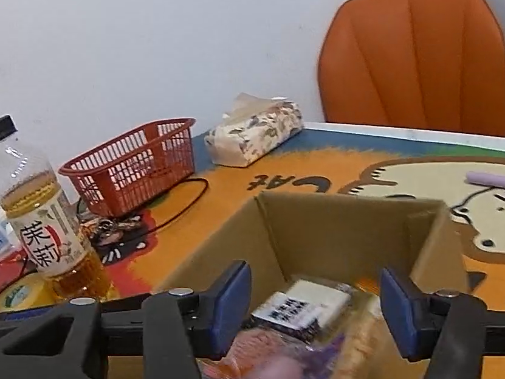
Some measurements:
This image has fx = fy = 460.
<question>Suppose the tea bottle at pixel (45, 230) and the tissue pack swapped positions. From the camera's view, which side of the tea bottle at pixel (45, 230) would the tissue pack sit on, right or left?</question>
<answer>Left.</answer>
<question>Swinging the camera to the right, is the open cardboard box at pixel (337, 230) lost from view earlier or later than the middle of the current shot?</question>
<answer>Later.</answer>
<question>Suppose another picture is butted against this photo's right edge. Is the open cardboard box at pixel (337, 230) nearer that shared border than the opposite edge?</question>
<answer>Yes.</answer>
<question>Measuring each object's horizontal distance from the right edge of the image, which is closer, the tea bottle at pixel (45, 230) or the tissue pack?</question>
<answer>The tissue pack.</answer>
